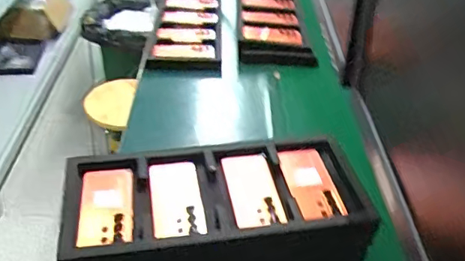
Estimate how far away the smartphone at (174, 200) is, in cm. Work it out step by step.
Edge pixels: (173, 162), (180, 236)
Physical span across the view ≈ 12.3 cm
Apparent span = √((180 - 173)² + (236 - 162)²) = 74 px
Focal length ≈ 500 px
Distance = focal length · physical span / apparent span = 500 · 12.3 / 74 = 83.1 cm
